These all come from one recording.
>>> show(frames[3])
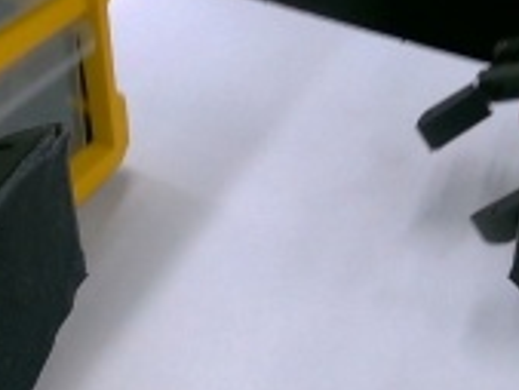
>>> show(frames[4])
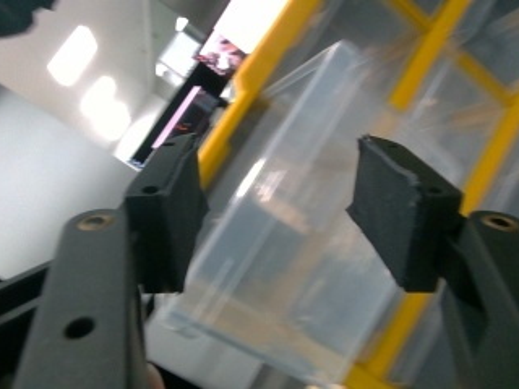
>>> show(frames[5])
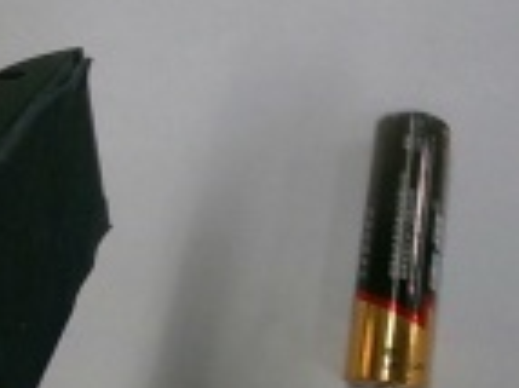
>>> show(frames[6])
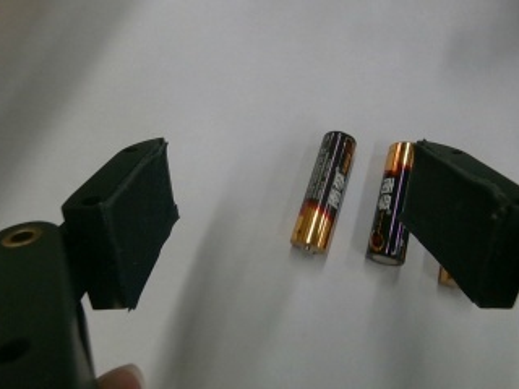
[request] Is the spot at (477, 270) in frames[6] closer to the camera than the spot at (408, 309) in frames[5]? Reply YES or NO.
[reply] YES.
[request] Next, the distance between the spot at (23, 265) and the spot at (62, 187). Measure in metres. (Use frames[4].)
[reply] 0.337 m.
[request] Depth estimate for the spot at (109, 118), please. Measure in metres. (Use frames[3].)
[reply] 0.379 m.
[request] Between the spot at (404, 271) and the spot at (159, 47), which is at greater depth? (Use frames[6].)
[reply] The spot at (159, 47).
